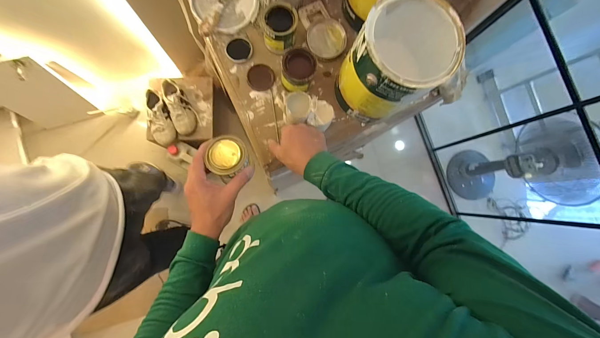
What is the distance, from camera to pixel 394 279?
0.254 meters

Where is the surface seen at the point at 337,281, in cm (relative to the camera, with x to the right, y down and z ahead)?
(3.6, 10.8, 24.3)

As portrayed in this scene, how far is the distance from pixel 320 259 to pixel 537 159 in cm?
127.4

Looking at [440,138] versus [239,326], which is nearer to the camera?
[239,326]

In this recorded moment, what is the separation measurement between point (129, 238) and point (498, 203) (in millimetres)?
1812

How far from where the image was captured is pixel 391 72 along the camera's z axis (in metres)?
0.387

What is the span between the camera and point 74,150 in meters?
1.257

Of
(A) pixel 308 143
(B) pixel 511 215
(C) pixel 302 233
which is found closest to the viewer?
(C) pixel 302 233

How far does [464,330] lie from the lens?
174 millimetres

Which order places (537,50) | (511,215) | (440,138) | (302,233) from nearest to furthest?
(302,233)
(537,50)
(511,215)
(440,138)

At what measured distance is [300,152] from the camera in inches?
18.01

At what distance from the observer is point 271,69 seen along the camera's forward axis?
1.889 feet

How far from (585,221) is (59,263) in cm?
211.6

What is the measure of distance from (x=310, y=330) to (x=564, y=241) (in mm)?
1910

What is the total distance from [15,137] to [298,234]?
5.556ft

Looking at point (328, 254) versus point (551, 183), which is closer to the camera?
point (328, 254)

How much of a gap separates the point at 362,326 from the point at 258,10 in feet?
2.089

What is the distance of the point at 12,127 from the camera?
1.225m

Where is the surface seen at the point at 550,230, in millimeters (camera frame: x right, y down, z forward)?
(1341, 327, 1356)

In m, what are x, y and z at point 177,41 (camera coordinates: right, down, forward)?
(-0.632, -0.660, 1.308)

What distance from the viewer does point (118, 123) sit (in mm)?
1324

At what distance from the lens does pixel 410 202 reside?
0.370m

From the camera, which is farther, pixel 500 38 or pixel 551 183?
pixel 500 38
